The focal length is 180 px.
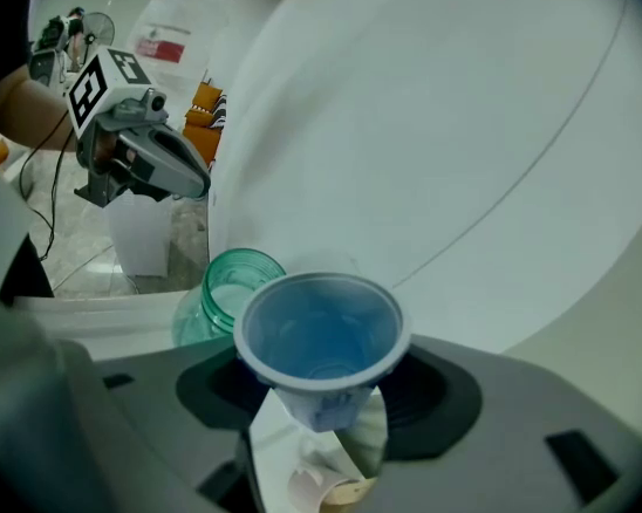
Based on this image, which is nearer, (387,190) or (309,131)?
(387,190)

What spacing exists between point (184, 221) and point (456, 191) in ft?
4.80

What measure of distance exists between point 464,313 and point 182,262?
1.30 m

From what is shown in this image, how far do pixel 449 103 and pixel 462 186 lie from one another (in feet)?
0.29

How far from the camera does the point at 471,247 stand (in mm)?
112

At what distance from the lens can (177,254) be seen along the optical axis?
0.95m

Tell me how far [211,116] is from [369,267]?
5.770 feet

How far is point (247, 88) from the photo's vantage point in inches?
29.10

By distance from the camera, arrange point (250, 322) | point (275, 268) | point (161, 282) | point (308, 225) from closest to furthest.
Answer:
point (250, 322) → point (275, 268) → point (308, 225) → point (161, 282)

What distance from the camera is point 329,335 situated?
10.7 centimetres

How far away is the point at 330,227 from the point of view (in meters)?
0.23

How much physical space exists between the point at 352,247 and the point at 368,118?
0.16 metres

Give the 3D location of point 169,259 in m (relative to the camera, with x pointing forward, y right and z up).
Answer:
(0.902, -0.938, -0.034)

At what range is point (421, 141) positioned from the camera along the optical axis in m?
0.14

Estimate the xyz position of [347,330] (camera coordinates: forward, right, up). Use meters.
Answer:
(0.104, 0.016, -0.046)

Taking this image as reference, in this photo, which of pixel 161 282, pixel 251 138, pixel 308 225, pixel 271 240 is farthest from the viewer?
pixel 161 282

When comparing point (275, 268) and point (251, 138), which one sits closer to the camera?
point (275, 268)

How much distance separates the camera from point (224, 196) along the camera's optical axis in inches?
31.21

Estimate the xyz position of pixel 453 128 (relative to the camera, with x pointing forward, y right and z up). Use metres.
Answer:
(0.111, 0.119, 0.112)

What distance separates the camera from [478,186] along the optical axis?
104 millimetres

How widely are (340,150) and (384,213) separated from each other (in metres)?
0.12

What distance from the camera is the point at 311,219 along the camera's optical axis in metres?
0.26

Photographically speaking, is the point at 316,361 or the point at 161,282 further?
the point at 161,282
